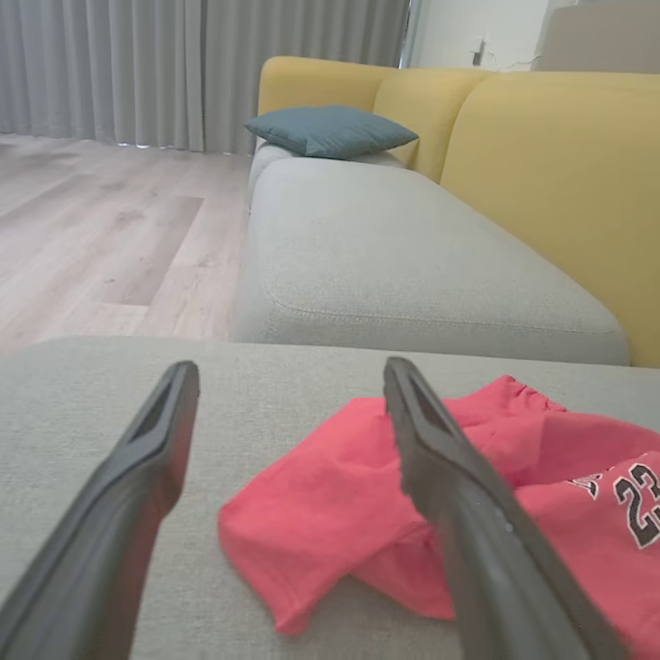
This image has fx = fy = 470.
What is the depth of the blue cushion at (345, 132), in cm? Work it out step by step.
Physical size ≈ 60.0 cm
Opposite edges: (251, 132), (412, 132)
Size in the image = 412 - 251 = 161 px
Distance = focal length × physical size / size in the image = 470 × 60.0 / 161 = 175.2 cm
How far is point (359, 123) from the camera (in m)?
1.688
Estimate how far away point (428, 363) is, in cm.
46.1
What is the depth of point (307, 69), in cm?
263.3
